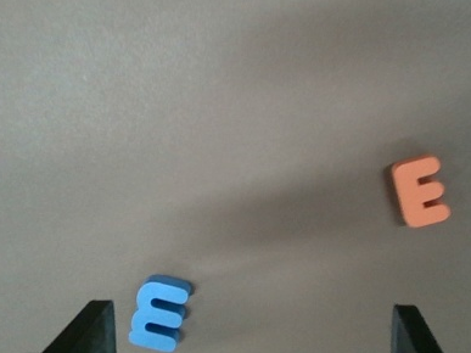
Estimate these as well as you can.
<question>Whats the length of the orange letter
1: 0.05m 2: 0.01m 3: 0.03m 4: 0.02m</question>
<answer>3</answer>
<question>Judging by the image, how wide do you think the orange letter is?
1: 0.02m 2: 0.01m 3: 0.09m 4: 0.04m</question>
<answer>1</answer>
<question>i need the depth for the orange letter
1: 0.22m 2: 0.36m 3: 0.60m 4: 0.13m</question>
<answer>1</answer>
